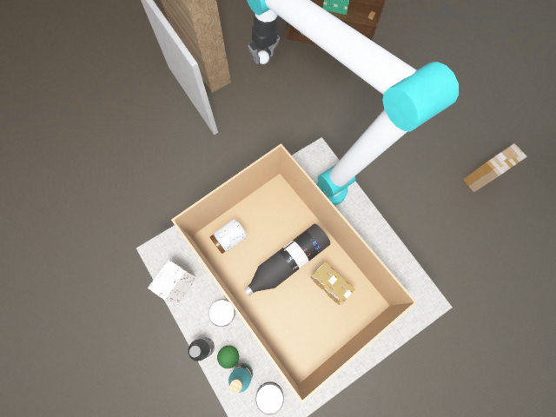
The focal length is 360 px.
1. Looking at this photo, what's the depth of the can @ [269, 398]?
A: 42.1 in
B: 77.0 in
A
2. How far away does the spot at [52, 280] sit from the point where this was shot?
A: 81.6 in
B: 164.0 in
A
3. What's the camera depth reading for the ball @ [228, 356]?
A: 42.2 in
B: 69.9 in
C: 25.5 in
D: 15.4 in
A
